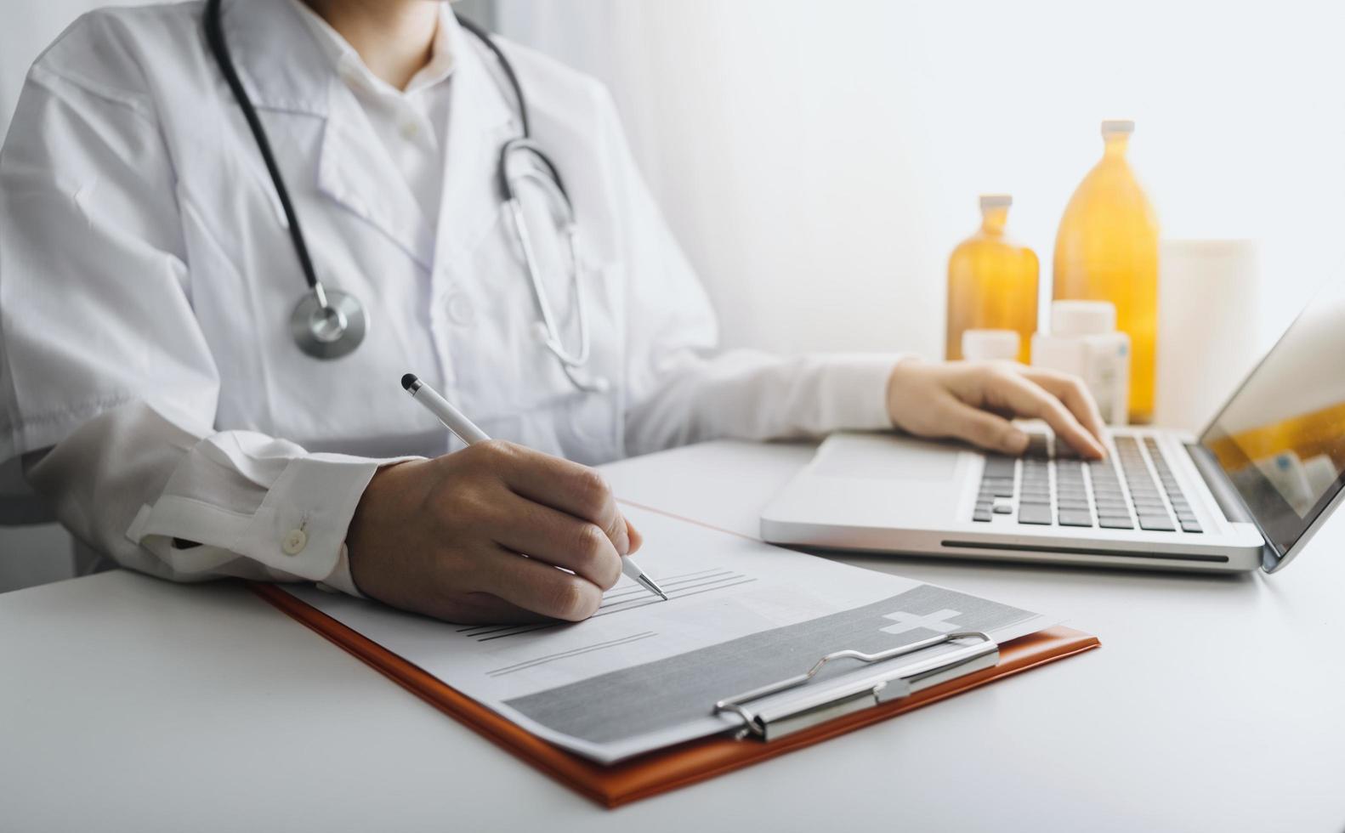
Of the tall yellow bottle at (1115,256) and the clipboard at (753,731), the lower depth value goes to the clipboard.
Taking depth into account, the tall yellow bottle at (1115,256) and the white paper document at (677,641) are 56 centimetres apart.
The estimated depth of the clipboard metal clip from the camera is 54 centimetres.
Judging by eye, the silver stylus pen at (478,435) is 67 centimetres from the camera.
Straight-line distance, the clipboard at (753,731) to the silver stylus pen at (478,435): 22 centimetres.
From the viewpoint of this photo, the white paper document is 59 centimetres away.
